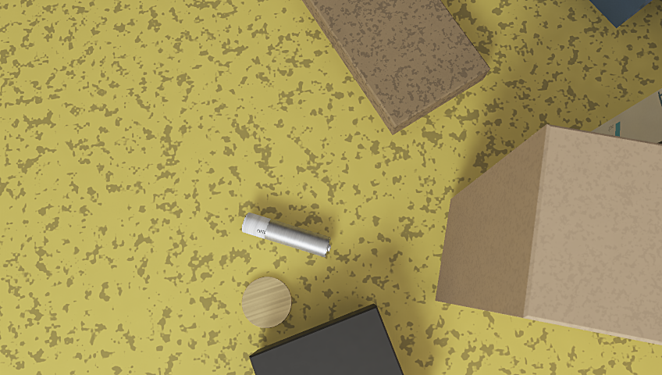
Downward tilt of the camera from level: 79 deg
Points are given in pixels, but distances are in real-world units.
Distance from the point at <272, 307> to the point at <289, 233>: 3.8 cm
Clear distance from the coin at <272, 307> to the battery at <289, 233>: 1.7 cm
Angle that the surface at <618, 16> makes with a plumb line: 0 deg
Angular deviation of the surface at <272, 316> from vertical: 90 deg
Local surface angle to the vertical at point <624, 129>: 0 deg
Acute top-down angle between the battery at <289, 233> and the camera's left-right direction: 17 deg
